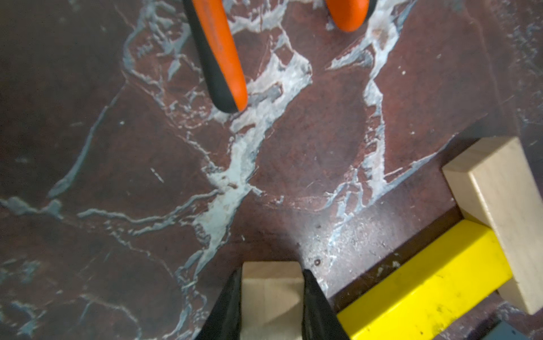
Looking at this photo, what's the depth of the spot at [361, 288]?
Approximately 11 cm
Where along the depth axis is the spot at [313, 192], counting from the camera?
Approximately 10 cm
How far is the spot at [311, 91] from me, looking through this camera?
Approximately 9 cm
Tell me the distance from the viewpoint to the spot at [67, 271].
Approximately 9 cm
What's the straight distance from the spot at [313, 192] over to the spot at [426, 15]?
Approximately 10 cm
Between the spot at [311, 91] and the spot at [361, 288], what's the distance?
Approximately 10 cm
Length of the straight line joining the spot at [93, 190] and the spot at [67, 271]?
Approximately 4 cm
